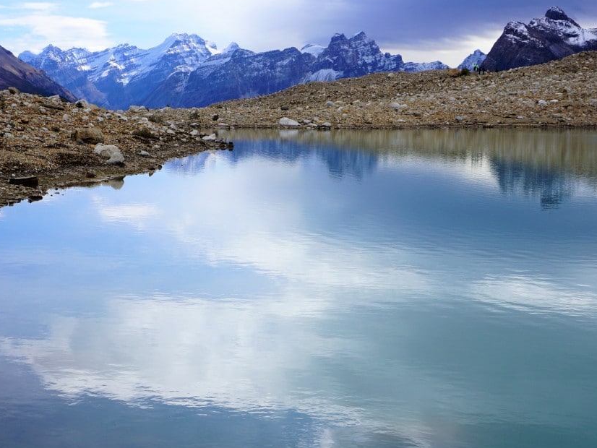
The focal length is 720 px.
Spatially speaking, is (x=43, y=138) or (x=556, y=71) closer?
(x=43, y=138)

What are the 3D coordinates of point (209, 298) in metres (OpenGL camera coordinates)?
(-1.68, -1.42, -13.62)

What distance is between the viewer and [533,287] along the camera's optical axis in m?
14.6

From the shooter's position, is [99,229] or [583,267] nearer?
[583,267]

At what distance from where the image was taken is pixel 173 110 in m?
78.1

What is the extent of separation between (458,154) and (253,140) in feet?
61.3

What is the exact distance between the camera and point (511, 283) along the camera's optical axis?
586 inches

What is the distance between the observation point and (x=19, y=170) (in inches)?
1063

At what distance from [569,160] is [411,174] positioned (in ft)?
30.9

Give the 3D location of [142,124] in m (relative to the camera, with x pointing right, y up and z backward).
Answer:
(-10.05, 6.41, -45.81)

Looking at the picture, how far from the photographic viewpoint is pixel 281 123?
6838cm

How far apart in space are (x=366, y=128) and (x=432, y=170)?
2903cm

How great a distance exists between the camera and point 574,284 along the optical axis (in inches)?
588

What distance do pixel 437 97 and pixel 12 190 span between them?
55.8 metres

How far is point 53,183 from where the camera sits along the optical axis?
26.1m

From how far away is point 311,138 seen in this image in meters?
54.7

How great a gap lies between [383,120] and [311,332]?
55132 mm

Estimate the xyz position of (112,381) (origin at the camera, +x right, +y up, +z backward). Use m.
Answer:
(-2.55, -2.16, -9.79)

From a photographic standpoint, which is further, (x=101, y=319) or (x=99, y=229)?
(x=99, y=229)

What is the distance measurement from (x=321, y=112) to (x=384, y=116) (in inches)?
305

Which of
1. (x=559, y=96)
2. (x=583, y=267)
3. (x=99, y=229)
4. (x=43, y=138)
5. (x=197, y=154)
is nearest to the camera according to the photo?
(x=583, y=267)

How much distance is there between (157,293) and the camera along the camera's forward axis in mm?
13904

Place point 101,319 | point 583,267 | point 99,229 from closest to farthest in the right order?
point 101,319 → point 583,267 → point 99,229
